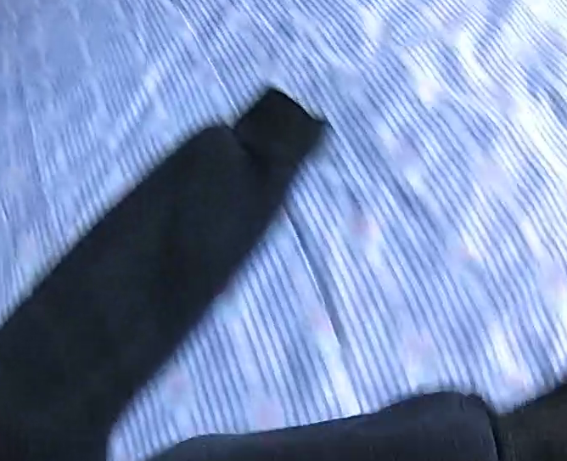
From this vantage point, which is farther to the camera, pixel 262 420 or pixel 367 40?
pixel 367 40

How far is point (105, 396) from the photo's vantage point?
1.079 ft

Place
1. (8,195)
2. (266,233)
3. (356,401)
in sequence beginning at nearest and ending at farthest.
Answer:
(356,401)
(266,233)
(8,195)

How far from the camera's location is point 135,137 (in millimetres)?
459

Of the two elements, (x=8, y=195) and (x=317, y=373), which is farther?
(x=8, y=195)

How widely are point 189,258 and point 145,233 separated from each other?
4.1cm

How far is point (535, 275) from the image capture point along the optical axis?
313 mm

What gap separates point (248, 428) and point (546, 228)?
0.780ft

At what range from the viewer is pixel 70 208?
0.443 metres

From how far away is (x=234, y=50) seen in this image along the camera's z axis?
479 millimetres

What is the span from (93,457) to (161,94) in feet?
1.074

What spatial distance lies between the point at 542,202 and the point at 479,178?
4.8 cm

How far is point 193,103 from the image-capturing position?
1.508 feet

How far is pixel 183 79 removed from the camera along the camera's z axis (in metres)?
0.479

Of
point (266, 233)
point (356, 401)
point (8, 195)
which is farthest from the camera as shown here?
point (8, 195)

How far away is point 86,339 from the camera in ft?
1.139

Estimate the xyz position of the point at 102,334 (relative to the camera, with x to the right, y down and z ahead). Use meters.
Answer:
(-0.126, 0.071, 0.348)

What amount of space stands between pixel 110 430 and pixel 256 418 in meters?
0.102

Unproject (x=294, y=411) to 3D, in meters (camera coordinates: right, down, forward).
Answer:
(0.009, 0.108, 0.308)

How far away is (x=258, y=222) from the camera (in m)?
0.370

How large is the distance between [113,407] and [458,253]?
9.92 inches

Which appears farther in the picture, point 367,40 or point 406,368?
point 367,40

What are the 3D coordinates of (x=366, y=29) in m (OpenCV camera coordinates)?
(0.081, -0.181, 0.448)
